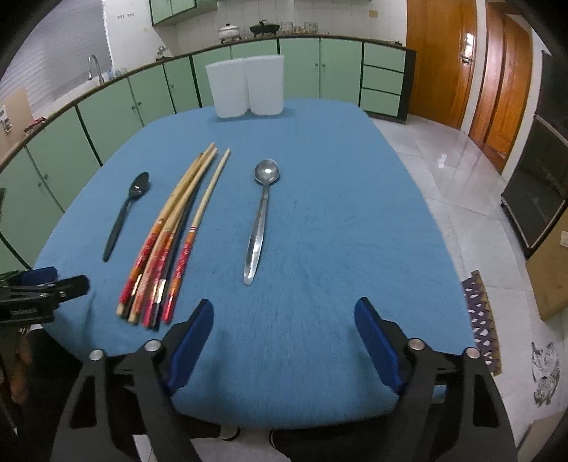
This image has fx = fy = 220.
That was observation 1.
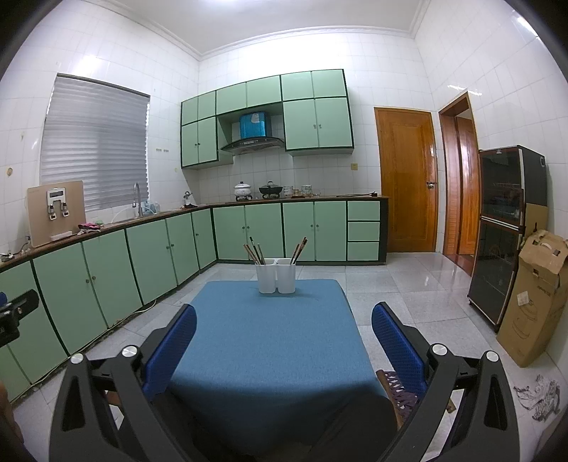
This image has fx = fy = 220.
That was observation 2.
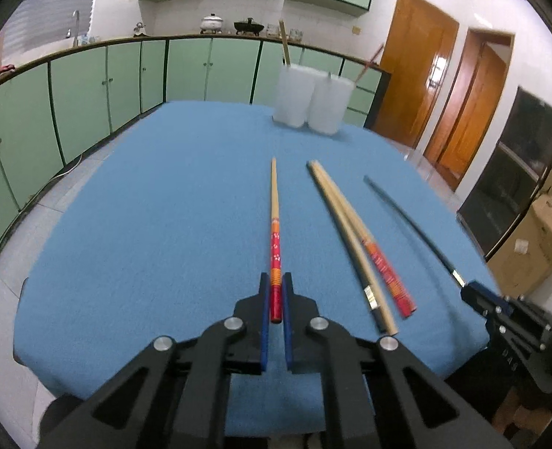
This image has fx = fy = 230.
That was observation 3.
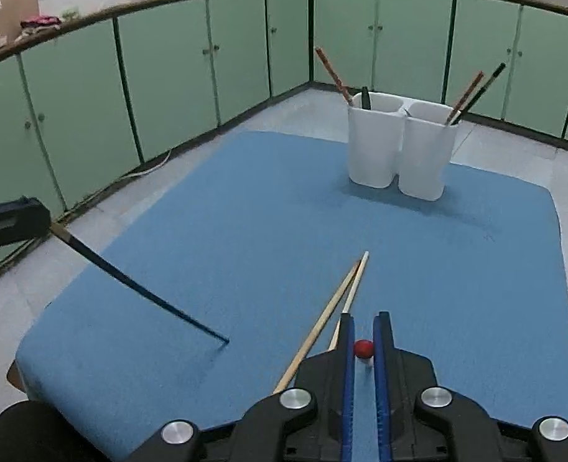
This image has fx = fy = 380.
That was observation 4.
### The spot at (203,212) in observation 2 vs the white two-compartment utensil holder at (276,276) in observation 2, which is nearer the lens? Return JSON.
{"answer": "white two-compartment utensil holder at (276,276) in observation 2"}

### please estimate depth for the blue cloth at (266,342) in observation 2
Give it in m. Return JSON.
{"answer_m": 0.556}

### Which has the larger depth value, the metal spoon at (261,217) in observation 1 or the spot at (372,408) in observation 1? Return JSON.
{"answer": "metal spoon at (261,217) in observation 1"}

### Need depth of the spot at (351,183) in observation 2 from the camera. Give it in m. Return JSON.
{"answer_m": 2.745}

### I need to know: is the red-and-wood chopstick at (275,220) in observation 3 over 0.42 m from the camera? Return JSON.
{"answer": false}

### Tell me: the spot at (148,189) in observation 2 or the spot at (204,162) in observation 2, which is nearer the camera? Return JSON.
{"answer": "spot at (148,189) in observation 2"}

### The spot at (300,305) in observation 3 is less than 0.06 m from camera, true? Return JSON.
{"answer": false}

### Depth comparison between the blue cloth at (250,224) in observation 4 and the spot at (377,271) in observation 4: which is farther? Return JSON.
{"answer": "blue cloth at (250,224) in observation 4"}

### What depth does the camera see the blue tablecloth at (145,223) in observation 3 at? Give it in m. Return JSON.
{"answer_m": 0.187}

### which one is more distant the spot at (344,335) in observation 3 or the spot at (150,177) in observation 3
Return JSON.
{"answer": "spot at (150,177) in observation 3"}

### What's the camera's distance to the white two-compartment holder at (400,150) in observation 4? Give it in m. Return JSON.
{"answer_m": 0.498}

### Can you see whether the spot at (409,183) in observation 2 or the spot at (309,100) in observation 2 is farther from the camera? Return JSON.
{"answer": "spot at (409,183) in observation 2"}

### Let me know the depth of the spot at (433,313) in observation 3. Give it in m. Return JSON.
{"answer_m": 0.172}

